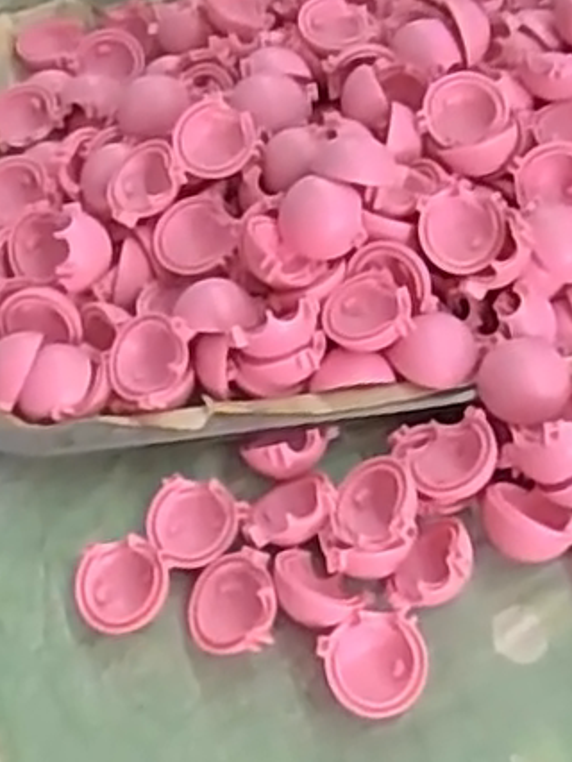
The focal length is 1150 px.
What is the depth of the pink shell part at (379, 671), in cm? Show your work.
Edge pixels: (317, 655), (429, 655)
True span ≈ 3.3 cm
Apparent span = 429 − 317 = 112 px
Depth = focal length × true span ÷ apparent span = 1150 × 3.3 ÷ 112 = 33.9 cm
